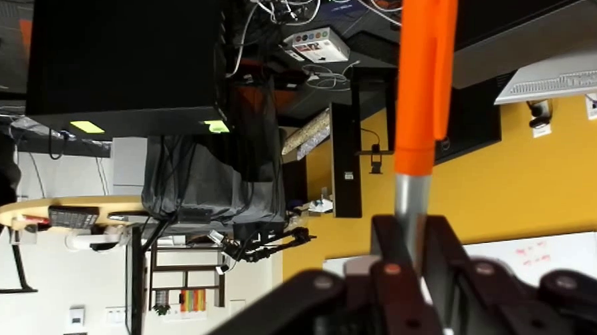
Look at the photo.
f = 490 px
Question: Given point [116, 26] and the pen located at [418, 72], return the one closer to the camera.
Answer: The pen located at [418, 72] is nearer the lens.

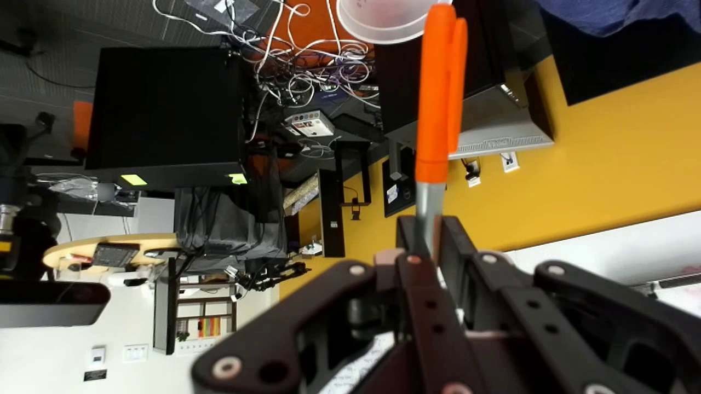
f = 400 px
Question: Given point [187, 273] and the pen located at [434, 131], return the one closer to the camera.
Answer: The pen located at [434, 131] is nearer the lens.

